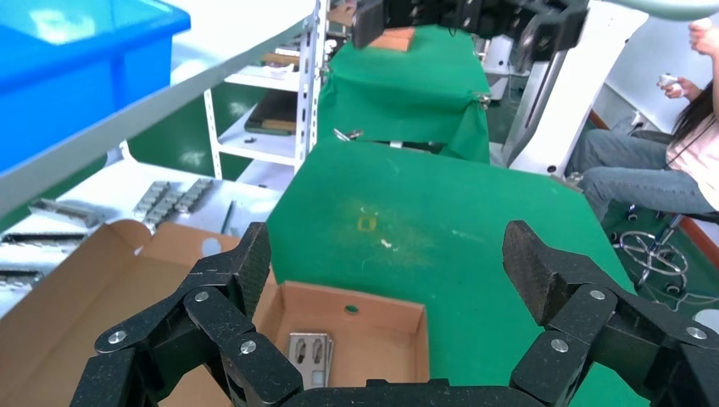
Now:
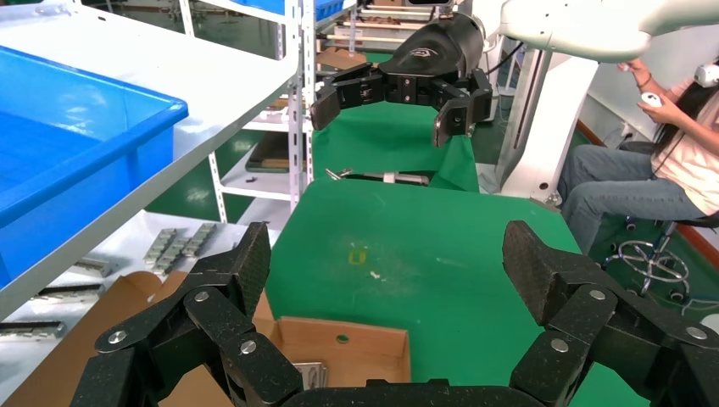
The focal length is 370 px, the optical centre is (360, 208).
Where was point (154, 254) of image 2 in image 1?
[145, 207]
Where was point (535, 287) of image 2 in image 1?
on the gripper
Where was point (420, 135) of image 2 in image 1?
[433, 103]
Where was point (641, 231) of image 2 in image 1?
[642, 222]
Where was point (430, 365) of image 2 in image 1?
[445, 345]
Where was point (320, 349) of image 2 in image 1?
[327, 319]
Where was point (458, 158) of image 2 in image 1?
[471, 130]
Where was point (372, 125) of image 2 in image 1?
[383, 89]
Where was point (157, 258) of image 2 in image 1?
[147, 211]
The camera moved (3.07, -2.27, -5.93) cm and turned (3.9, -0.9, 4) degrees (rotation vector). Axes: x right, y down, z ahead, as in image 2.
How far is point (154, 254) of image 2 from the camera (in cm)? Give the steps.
Same point in image 1: (145, 207)
Lens distortion: small
Without the rotation = (145, 207) rotated by (-3.9, 0.9, -4) degrees = (153, 247)
Disparity in y = 247 − 254 = -7 px, too small to triangulate
Depth by eye ≈ 80.4 cm
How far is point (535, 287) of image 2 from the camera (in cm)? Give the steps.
Same point in image 1: it moves with the camera, so can't triangulate
Depth by eye ≈ 13.2 cm
